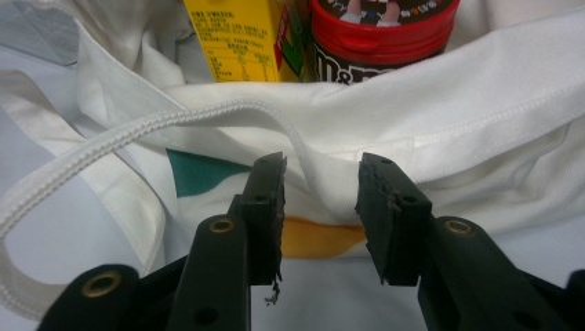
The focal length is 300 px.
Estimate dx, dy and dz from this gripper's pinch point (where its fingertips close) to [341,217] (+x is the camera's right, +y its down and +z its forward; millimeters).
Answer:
(11, 15, 10)

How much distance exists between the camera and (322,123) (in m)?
0.108

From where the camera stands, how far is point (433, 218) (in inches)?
2.78

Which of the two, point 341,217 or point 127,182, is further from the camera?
point 127,182

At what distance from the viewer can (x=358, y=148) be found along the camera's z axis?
0.112 m

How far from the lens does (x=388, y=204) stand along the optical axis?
0.240 feet

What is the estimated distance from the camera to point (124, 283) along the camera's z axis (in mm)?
56

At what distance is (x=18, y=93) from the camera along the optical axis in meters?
0.192

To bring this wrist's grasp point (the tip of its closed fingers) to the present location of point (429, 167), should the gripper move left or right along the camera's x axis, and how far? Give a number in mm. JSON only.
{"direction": "right", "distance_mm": 36}

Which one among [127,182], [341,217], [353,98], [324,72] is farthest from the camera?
[127,182]

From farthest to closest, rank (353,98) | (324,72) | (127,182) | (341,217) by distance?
1. (127,182)
2. (324,72)
3. (341,217)
4. (353,98)

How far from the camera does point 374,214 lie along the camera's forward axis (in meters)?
0.083

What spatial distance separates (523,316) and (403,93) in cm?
8.6

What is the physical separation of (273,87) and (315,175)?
3.4cm

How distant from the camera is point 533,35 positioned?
0.109m

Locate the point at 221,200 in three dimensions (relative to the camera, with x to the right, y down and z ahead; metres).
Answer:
(-0.031, 0.016, 0.131)

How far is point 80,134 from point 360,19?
0.196 metres

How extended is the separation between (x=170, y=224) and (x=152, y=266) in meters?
0.027

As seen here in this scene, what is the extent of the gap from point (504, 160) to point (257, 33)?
114 millimetres

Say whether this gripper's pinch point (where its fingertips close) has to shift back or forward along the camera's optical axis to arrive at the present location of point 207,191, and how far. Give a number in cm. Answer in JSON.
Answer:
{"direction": "forward", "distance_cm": 2.4}

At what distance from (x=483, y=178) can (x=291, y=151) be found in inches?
3.04

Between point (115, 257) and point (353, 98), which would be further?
point (115, 257)

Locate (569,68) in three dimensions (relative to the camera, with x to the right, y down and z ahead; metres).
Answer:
(0.096, -0.034, 0.103)

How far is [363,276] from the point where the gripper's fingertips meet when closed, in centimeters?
5.5

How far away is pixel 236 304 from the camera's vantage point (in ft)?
0.163

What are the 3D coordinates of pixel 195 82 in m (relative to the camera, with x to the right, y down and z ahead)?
(-0.074, -0.064, 0.229)

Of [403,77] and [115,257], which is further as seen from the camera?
[115,257]
